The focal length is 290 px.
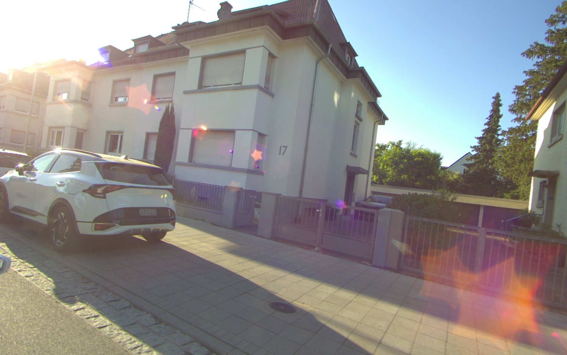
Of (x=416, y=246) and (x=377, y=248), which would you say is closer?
(x=377, y=248)

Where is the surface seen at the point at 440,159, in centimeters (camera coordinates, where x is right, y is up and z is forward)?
(2099, 341, 3931)

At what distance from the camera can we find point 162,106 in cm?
1535

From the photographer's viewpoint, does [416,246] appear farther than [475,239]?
No

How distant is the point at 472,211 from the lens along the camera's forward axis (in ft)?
69.2

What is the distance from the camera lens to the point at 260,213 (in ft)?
30.9

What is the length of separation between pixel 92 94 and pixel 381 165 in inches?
1188

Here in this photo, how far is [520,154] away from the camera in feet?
81.1

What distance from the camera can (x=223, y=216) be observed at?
8705mm

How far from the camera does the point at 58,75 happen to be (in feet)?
64.8

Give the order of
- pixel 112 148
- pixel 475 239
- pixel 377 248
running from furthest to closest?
pixel 112 148
pixel 475 239
pixel 377 248

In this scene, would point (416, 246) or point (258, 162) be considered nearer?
point (416, 246)

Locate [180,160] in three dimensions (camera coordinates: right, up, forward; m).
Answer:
(-4.59, 1.06, 12.83)

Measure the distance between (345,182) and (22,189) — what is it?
491 inches

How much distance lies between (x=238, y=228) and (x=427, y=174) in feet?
111

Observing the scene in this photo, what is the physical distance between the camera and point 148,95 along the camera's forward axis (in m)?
16.1

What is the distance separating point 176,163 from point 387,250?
32.5 feet

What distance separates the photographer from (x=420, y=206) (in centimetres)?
988

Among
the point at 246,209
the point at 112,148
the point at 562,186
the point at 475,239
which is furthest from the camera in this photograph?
the point at 112,148

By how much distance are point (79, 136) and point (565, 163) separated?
29534 mm

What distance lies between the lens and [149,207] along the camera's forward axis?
5.12 m

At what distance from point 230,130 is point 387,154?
28282mm

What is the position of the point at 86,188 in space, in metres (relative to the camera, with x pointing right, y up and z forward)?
(-3.10, -0.04, 4.57)
